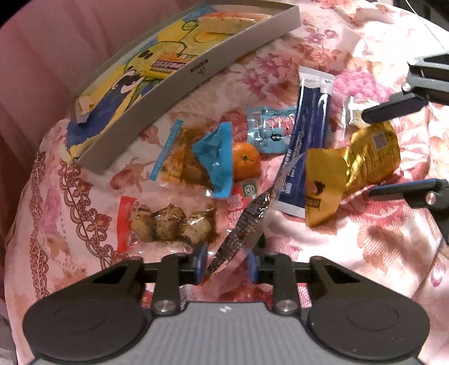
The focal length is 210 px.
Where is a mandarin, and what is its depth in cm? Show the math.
Position in the image: (245, 164)
Edge pixels: (246, 142), (247, 178)
Apparent span = sqrt((247 - 246)^2 + (178 - 142)^2) = 36 px
Actual span: about 3.4 cm
Distance from the camera = focal length * actual span / apparent span = 210 * 3.4 / 36 = 19.8 cm
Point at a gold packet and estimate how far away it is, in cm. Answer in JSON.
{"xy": [370, 157], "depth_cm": 13.5}
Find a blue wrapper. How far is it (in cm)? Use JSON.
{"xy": [217, 157], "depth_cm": 18.3}
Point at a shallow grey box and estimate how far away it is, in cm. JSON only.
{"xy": [196, 67], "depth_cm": 18.9}
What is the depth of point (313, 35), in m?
0.232
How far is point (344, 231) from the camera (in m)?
0.143
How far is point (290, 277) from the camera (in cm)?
8.0
